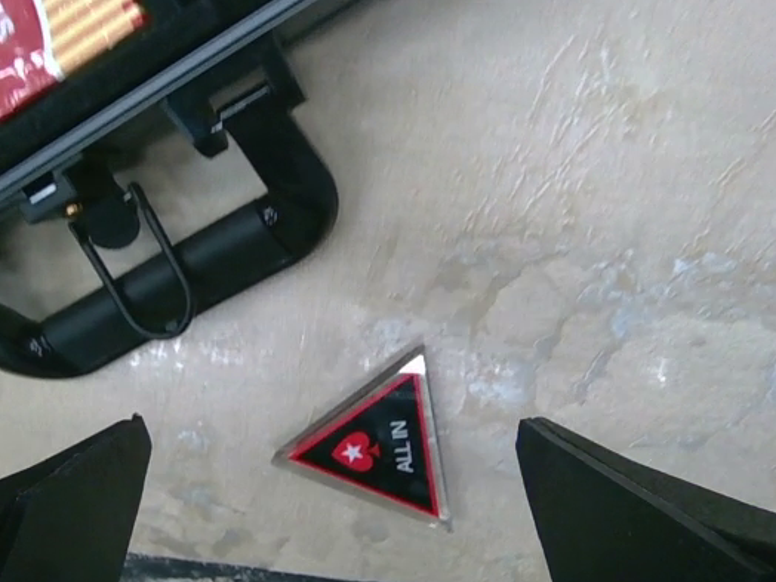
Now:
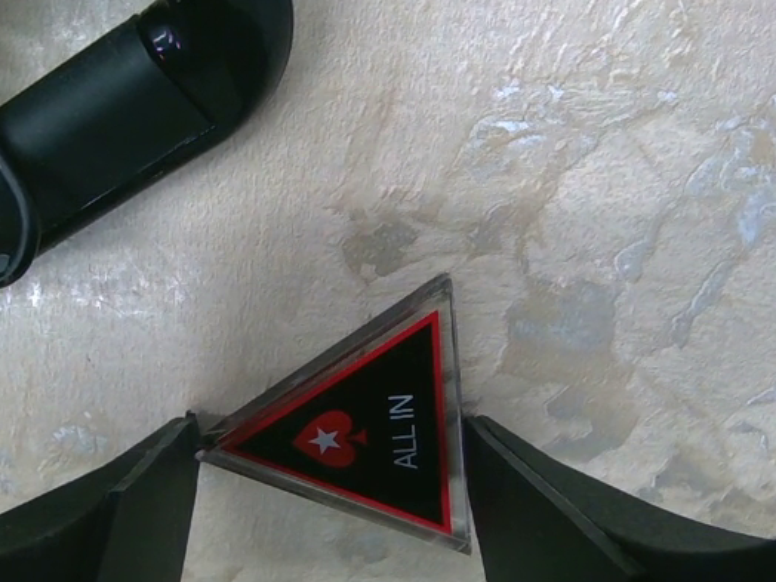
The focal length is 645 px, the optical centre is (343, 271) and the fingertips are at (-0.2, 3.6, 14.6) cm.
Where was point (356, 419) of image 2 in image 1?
[371, 438]
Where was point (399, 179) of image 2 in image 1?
[399, 289]
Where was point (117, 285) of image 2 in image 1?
[227, 343]
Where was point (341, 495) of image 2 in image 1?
[364, 488]
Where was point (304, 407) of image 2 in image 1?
[339, 430]
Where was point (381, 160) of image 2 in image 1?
[388, 277]
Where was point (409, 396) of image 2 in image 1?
[403, 422]
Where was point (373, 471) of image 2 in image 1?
[384, 473]
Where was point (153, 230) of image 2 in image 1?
[251, 311]
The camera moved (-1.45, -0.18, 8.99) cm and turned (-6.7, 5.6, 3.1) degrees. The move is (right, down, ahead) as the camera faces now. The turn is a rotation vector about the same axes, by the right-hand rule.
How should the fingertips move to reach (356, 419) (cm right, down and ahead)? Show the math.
In image 1: (371, 438)
Lens distortion: small
Corrected for the turn = (371, 438) rotated by (6.7, -5.6, -3.1) degrees = (315, 359)
Disparity in y = 359 - 419 = -60 px
Pixels from centre = 359 - 271 = 88 px
Depth = (focal length × move down - pixels from centre × move ahead) / disparity = (645 × (-0.18) - 88 × 8.99) / (-60) = (-116.1 - 791.12) / (-60) = -907.22 / (-60) = 15.1 cm
Right of the camera = (x - centre x) × depth / focal length = (356 - 343) × 15.1 / 645 = 0.3 cm
Down from the camera = (y - centre y) × depth / focal length = (419 - 271) × 15.1 / 645 = 3.5 cm
Offset = (right, down, depth) - fingertips = (0.3, 3.5, 15.1) - (-0.2, 3.6, 14.6) = (0.5, -0.1, 0.5) cm
Between the fingers? yes
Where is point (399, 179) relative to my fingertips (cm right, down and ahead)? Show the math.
In image 1: (399, 289)
Lens distortion: small
Corrected for the turn = (399, 289) rotated by (6.7, -5.6, -3.1) degrees = (335, 212)
Disparity in x = 335 - 399 = -64 px
Pixels from centre = 335 - 343 = -8 px
Depth = (focal length × move right - pixels from centre × move ahead) / disparity = (645 × (-1.45) - (-8) × 8.99) / (-64) = (-935.25 - (-71.92)) / (-64) = -863.33 / (-64) = 13.5 cm
Right of the camera = (x - centre x) × depth / focal length = (399 - 343) × 13.5 / 645 = 1.2 cm
Down from the camera = (y - centre y) × depth / focal length = (179 - 271) × 13.5 / 645 = -1.9 cm
Offset = (right, down, depth) - fingertips = (1.2, -1.9, 13.5) - (-0.2, 3.6, 14.6) = (1.4, -5.5, -1.1) cm
Between the fingers? no
